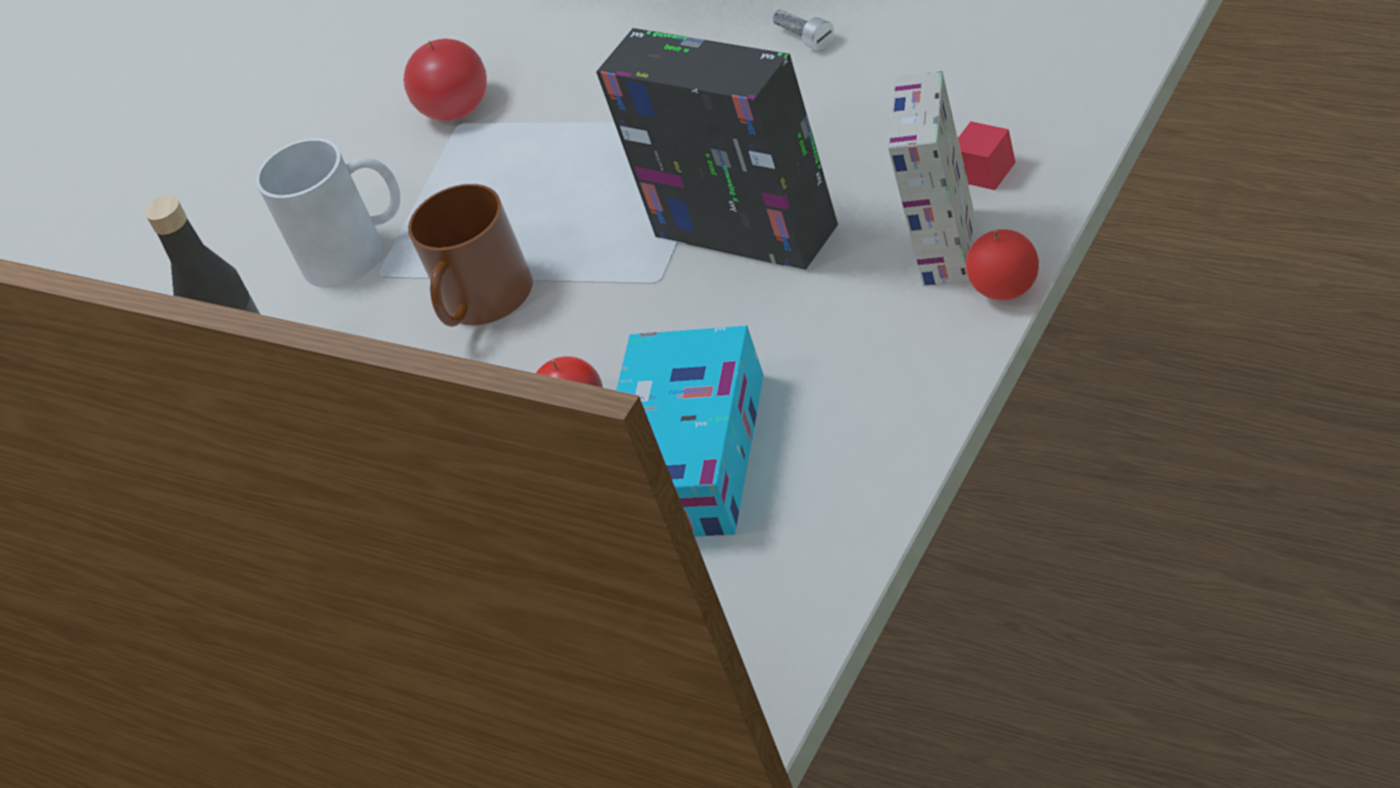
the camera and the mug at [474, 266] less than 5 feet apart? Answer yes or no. No.
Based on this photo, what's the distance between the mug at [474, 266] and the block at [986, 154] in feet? 1.5 feet.
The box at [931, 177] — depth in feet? 6.0 feet.
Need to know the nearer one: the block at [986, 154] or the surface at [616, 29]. The block at [986, 154].
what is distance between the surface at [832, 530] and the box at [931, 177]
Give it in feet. 1.0 feet.
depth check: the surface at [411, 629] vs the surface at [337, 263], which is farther The surface at [337, 263].
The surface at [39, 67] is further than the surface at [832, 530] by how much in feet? 2.5 feet.
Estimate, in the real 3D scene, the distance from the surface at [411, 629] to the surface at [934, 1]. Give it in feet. 2.9 feet.
